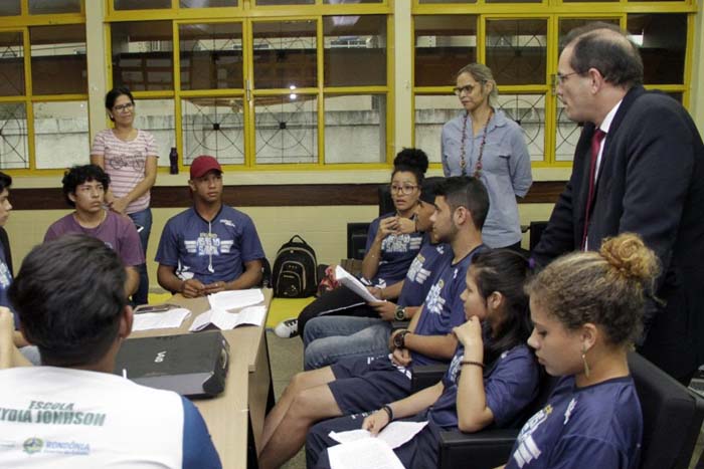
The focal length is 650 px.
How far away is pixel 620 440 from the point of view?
1.25 m

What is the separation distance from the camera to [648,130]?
166cm

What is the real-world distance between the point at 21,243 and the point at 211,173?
10.1ft

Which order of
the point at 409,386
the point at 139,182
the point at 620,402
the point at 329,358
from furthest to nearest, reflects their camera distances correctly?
the point at 139,182 > the point at 329,358 > the point at 409,386 > the point at 620,402

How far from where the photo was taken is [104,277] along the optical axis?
1.01m

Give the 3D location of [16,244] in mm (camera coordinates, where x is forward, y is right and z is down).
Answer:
(5508, -2846, 85)

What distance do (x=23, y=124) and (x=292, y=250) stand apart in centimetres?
267

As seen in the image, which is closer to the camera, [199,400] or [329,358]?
[199,400]

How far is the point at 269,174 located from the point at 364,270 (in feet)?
7.37

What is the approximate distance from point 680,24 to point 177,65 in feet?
14.0

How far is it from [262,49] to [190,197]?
140 centimetres

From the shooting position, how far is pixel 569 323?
1.31 metres

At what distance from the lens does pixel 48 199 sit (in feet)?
17.9

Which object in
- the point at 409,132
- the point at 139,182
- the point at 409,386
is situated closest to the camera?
the point at 409,386

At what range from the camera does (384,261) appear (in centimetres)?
342

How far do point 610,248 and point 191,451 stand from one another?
0.90 metres

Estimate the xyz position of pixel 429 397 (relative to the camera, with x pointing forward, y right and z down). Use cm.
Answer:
(210, 25, 53)

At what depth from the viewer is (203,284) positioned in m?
3.23

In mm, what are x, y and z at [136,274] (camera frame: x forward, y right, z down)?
(3238, -1076, 201)

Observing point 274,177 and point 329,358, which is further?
point 274,177

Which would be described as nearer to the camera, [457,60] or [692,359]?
[692,359]

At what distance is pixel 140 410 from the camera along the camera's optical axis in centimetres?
94

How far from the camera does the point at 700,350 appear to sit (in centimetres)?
175
